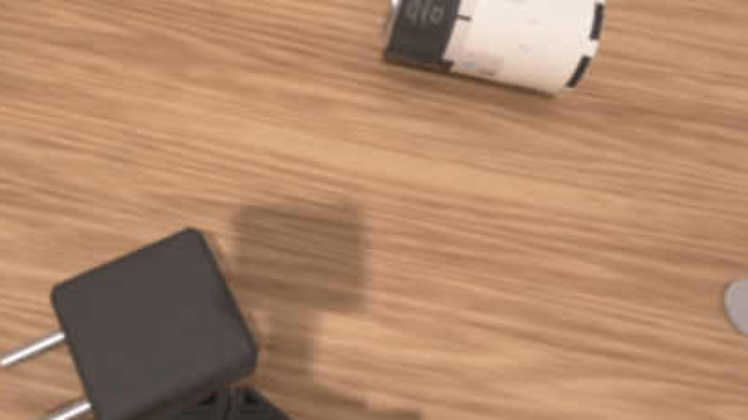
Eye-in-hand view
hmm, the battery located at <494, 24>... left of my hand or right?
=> right
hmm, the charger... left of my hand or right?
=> left
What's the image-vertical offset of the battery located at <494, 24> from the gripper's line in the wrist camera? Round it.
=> 8 centimetres up
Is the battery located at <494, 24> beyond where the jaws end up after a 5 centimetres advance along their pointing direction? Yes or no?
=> yes
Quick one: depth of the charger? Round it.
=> 15 centimetres
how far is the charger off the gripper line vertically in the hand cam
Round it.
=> 1 centimetre up
